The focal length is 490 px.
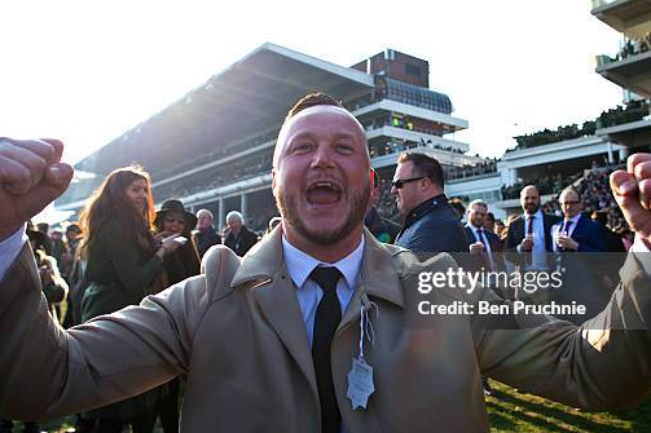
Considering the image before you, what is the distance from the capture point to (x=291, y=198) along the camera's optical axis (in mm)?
1755

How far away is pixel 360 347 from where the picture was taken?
148 centimetres

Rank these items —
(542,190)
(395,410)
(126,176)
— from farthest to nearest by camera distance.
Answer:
(542,190), (126,176), (395,410)

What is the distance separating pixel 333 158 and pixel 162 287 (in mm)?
2286

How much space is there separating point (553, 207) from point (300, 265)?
2489 centimetres

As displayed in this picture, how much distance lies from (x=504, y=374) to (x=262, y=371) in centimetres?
77

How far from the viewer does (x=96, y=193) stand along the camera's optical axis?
3.55 meters

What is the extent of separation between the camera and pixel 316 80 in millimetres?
50045

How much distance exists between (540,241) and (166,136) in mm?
68276

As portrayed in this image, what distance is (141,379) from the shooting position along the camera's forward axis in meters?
1.52

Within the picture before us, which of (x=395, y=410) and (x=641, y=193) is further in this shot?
(x=395, y=410)

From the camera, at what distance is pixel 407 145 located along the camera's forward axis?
4938 centimetres

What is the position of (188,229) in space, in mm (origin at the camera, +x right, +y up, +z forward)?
(-1431, -132, 5140)

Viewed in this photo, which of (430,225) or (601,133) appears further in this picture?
(601,133)

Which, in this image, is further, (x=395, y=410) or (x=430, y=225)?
(x=430, y=225)

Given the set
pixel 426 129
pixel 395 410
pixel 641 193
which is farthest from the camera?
pixel 426 129

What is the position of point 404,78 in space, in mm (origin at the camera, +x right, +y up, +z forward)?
(10277, 18059, 63240)

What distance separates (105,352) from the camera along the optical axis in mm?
1455

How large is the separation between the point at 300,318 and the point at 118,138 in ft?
258

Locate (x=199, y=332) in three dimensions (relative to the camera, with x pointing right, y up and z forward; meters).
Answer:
(-0.39, -0.36, 1.53)

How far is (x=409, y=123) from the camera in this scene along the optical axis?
5251cm

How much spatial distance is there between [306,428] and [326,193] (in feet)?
2.50

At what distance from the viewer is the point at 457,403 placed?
143 centimetres
